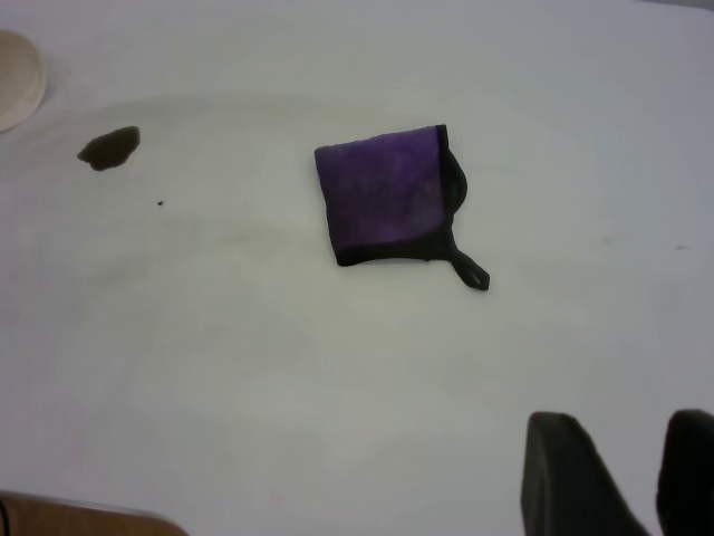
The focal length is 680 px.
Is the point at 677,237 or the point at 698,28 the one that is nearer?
the point at 677,237

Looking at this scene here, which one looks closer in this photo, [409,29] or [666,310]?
[666,310]

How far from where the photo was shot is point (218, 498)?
45.6 centimetres

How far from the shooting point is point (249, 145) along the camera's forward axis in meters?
0.602

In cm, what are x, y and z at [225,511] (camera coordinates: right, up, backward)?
(-8.3, -15.8, -45.2)

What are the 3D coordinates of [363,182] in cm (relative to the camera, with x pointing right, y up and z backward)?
(1.0, 7.7, -57.1)

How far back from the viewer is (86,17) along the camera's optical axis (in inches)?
26.66

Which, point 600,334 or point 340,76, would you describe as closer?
point 600,334

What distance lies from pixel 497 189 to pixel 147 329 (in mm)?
309

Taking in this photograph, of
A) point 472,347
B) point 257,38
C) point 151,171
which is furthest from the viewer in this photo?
point 257,38

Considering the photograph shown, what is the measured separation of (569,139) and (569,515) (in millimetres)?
569

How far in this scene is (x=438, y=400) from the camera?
49.2 cm

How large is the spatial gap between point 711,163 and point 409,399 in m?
0.349

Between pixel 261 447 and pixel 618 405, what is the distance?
0.843ft

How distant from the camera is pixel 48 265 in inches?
21.28

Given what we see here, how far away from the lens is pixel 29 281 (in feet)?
1.749

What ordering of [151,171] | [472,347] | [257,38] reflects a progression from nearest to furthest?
[472,347]
[151,171]
[257,38]

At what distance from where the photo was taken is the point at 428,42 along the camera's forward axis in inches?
26.33

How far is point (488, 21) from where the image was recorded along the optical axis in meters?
0.685

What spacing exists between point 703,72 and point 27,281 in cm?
63.4

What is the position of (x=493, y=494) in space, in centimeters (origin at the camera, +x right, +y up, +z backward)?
(9.6, -14.9, -46.1)

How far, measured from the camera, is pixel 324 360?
0.506 metres

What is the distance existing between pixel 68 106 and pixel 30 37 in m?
0.103
